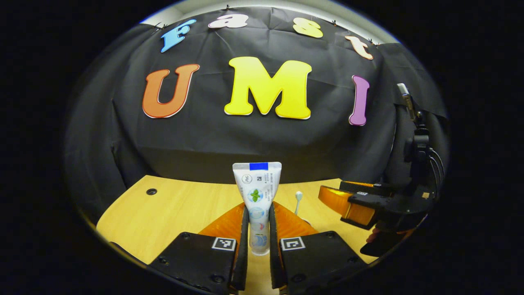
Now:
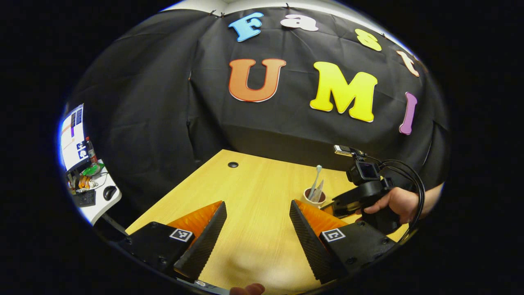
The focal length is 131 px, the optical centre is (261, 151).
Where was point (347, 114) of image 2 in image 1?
[273, 114]
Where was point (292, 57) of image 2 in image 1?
[207, 60]
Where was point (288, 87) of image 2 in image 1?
[200, 93]
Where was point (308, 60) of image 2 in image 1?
[225, 59]
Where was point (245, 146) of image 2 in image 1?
[165, 170]
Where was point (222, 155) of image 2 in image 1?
[143, 182]
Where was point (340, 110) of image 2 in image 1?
[264, 111]
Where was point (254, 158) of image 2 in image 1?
[176, 182]
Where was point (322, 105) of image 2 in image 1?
[239, 108]
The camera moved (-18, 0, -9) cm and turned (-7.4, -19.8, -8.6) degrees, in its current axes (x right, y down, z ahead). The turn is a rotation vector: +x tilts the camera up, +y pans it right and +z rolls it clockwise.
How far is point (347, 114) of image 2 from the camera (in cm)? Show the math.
In image 1: (273, 114)
Lens distortion: too large to triangulate
Depth ≈ 51.7 cm
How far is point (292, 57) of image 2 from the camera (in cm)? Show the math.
In image 1: (207, 60)
Lens distortion: too large to triangulate
Depth ≈ 46.1 cm
